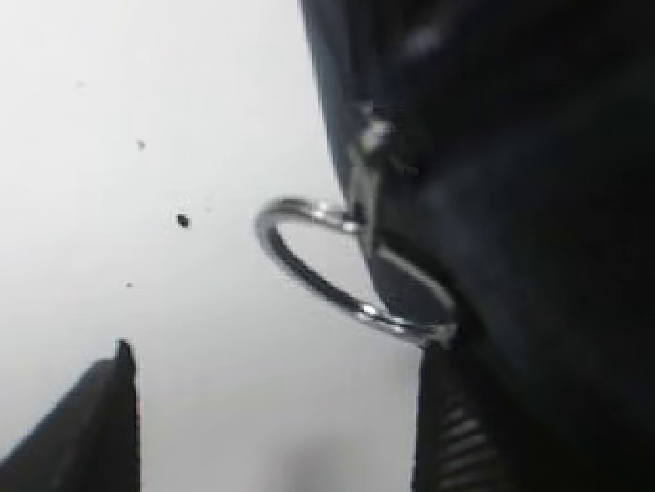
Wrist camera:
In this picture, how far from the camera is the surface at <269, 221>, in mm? 206 mm
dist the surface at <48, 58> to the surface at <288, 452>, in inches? 4.7 in
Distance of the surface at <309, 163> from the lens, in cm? 21.4 cm
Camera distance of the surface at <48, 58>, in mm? 235 mm
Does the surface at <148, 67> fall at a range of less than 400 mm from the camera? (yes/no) yes
